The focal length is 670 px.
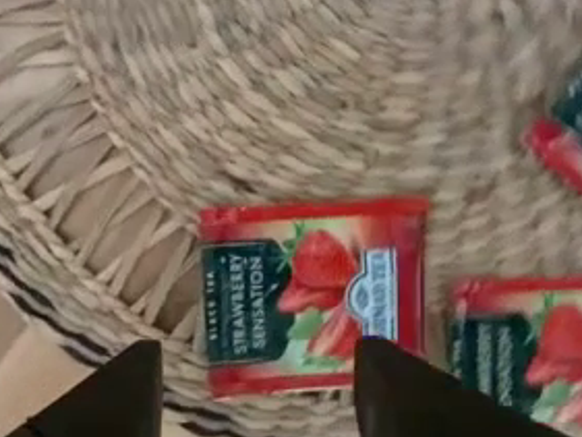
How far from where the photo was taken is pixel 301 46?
0.731 ft

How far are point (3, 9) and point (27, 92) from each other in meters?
0.03

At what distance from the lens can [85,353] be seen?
234mm

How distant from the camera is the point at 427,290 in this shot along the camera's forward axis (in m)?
0.24

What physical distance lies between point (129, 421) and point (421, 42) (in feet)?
0.59

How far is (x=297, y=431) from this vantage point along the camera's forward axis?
0.24 metres

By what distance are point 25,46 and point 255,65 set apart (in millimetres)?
76

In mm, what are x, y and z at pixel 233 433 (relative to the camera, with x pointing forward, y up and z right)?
(242, -79, -21)

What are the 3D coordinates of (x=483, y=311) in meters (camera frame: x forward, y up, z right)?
(0.237, -0.032, 0.065)

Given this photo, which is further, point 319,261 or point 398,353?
point 319,261

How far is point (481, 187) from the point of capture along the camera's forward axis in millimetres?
236

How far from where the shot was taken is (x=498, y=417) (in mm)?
78

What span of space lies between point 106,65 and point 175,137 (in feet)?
0.11

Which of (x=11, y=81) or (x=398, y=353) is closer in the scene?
(x=398, y=353)

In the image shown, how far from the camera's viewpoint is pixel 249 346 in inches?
9.06

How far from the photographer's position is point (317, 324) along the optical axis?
0.23 meters

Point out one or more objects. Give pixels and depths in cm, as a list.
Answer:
- red sachet (315, 293): 23.1 cm
